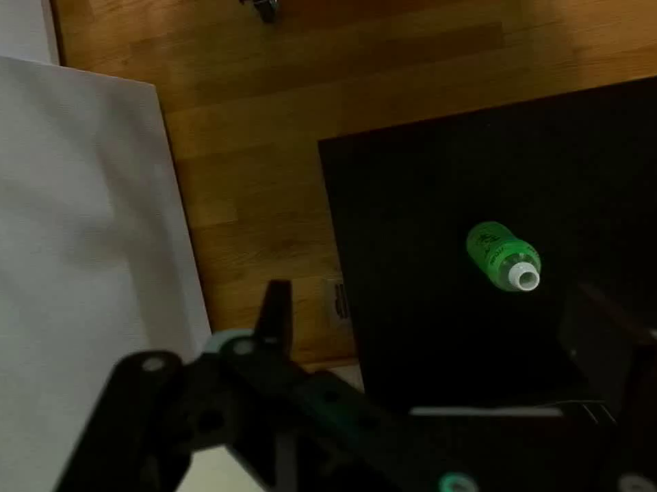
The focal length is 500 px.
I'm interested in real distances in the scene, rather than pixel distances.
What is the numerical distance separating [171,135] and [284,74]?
315 millimetres

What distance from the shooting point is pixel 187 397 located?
109mm

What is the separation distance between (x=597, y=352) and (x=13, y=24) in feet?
4.350

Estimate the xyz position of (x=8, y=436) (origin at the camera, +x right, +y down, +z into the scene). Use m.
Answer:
(-0.403, 0.240, 0.633)

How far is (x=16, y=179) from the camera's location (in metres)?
0.726

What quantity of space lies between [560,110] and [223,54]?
0.783 metres

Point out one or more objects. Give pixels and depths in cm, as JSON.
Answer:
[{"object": "bottle", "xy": [494, 251], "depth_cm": 62.9}]

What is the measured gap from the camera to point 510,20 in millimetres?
1103

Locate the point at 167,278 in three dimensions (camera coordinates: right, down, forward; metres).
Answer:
(-0.354, 0.071, 1.103)

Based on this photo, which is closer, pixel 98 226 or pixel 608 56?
pixel 98 226

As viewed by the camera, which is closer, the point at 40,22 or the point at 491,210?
the point at 491,210

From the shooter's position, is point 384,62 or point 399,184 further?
point 384,62

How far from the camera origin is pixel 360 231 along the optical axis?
785mm

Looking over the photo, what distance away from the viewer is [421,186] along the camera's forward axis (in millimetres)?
761

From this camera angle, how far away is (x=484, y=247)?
2.187ft

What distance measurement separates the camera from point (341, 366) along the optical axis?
132.9 centimetres

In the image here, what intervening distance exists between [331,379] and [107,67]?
130.4 cm

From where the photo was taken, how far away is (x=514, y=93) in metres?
1.135
